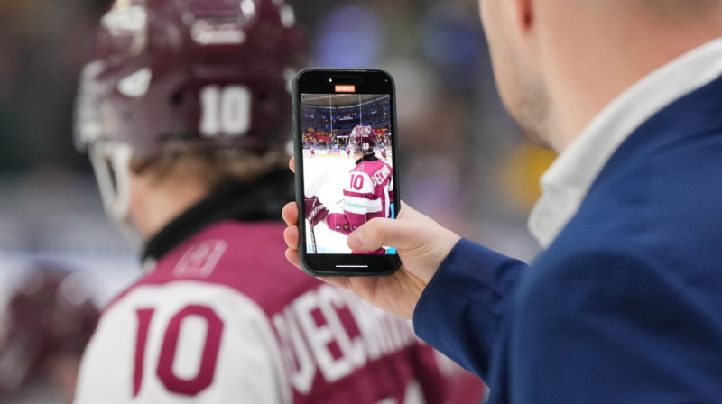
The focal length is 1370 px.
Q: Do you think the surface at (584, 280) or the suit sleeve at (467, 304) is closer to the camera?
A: The surface at (584, 280).
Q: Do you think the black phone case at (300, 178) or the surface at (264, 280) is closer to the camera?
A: The black phone case at (300, 178).
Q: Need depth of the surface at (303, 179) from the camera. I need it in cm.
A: 103.8 cm.
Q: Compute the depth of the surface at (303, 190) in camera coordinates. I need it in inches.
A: 40.7 in.
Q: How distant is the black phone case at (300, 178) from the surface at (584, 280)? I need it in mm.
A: 368 mm.
